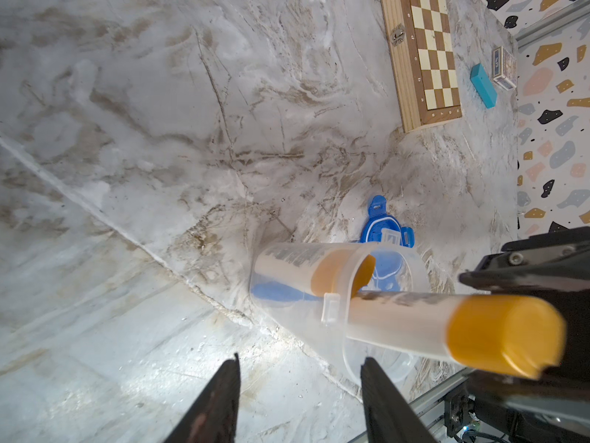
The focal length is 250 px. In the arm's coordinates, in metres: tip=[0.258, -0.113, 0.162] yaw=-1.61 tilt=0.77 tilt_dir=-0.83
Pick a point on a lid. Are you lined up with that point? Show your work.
Lid: pixel (505, 331)
Where the gripper would land if it went straight down: (206, 298)
Gap right in the image ≈ 0.061 m
Gap up in the image ≈ 0.015 m (measured in the arm's xy plane; from this camera angle, the point appears below the landing spot)
Image right, in the arm's axes = (cos(yaw), sin(yaw)) = (cos(-1.61), sin(-1.61)) = (-0.039, -0.999)
Image up, in the arm's axes = (-sin(yaw), cos(yaw)) = (0.999, -0.039)
Move = gap right × image right + gap up × image up = 0.061 × (-0.039, -0.999) + 0.015 × (0.999, -0.039) = (0.013, -0.062) m
New position = tip + move = (0.258, -0.113) + (0.013, -0.062) = (0.271, -0.175) m
Length of the move = √(0.013² + (-0.062)²) = 0.063 m
Lined up (within 0.02 m)? 0.063 ≥ 0.02, so no
